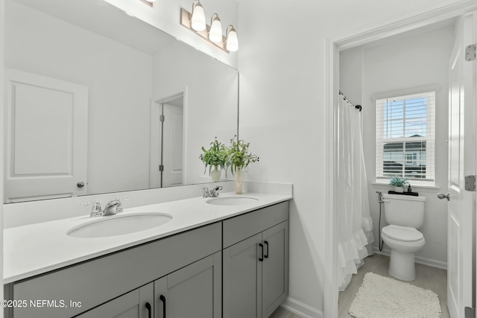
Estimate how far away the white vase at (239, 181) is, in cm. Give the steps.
Endpoints: (237, 169), (237, 194)
Actual size ≈ 21.4 cm
Apparent size = 194 - 169 = 25 px
Focal length ≈ 240 px
Depth = focal length · actual size / apparent size = 240 · 21.4 / 25 = 205.4 cm
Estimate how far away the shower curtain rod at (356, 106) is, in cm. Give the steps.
Endpoints: (338, 93), (362, 109)
Actual size ≈ 33.2 cm
Apparent size = √((362 - 338)² + (109 - 93)²) = 29 px
Depth = focal length · actual size / apparent size = 240 · 33.2 / 29 = 274.8 cm
